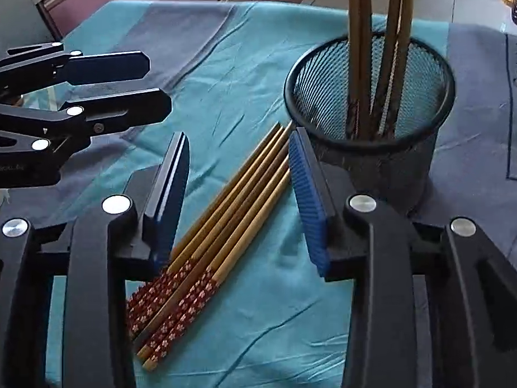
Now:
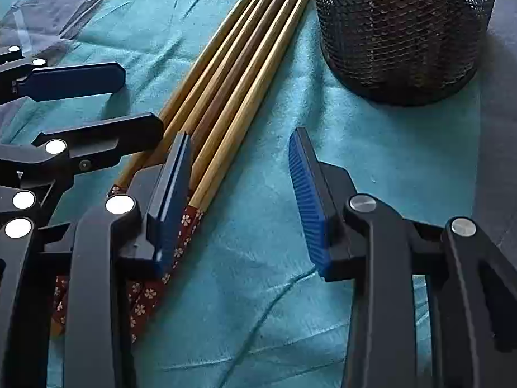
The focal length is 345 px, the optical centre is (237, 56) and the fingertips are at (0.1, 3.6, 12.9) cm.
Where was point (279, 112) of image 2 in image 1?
[276, 228]
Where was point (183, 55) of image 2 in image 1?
[217, 176]
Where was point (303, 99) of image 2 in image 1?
[293, 221]
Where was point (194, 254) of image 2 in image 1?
[209, 309]
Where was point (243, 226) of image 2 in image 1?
[243, 294]
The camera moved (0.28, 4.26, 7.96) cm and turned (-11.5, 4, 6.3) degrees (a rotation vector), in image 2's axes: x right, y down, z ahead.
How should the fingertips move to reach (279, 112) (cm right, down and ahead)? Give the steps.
In image 1: (276, 228)
Lens distortion: too large to triangulate
Depth ≈ 14.4 cm
Right of the camera = (x − centre x) × depth / focal length = (279 − 237) × 14.4 / 345 = 1.8 cm
Down from the camera = (y − centre y) × depth / focal length = (112 − 56) × 14.4 / 345 = 2.3 cm
Offset = (right, down, depth) − fingertips = (1.8, 2.3, 14.4) − (0.1, 3.6, 12.9) = (1.7, -1.3, 1.5) cm
Between the fingers? no
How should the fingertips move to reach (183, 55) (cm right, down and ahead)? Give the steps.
In image 1: (217, 176)
Lens distortion: too large to triangulate
Depth ≈ 18.4 cm
Right of the camera = (x − centre x) × depth / focal length = (183 − 237) × 18.4 / 345 = -2.9 cm
Down from the camera = (y − centre y) × depth / focal length = (55 − 56) × 18.4 / 345 = -0.1 cm
Offset = (right, down, depth) − fingertips = (-2.9, -0.1, 18.4) − (0.1, 3.6, 12.9) = (-3.0, -3.7, 5.5) cm
Between the fingers? no
